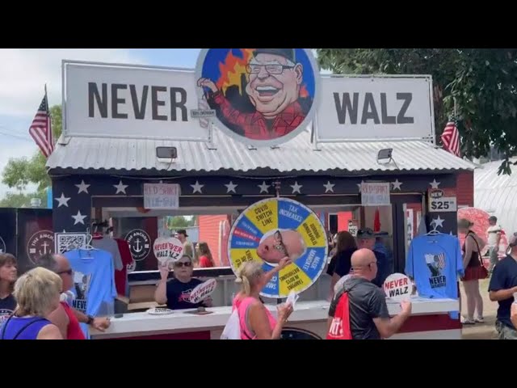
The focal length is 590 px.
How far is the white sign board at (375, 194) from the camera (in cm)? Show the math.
Edge pixels: (360, 194), (390, 194)
Real size ≈ 35.3 cm
Size in the image = 390 - 360 = 30 px
Depth = focal length * real size / size in the image = 590 * 35.3 / 30 = 694.2 cm
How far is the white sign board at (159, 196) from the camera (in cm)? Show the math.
Edge pixels: (143, 196), (179, 195)
Real size ≈ 40.6 cm
Size in the image = sqrt((179 - 143)^2 + (196 - 195)^2) = 36 px
Depth = focal length * real size / size in the image = 590 * 40.6 / 36 = 665.4 cm
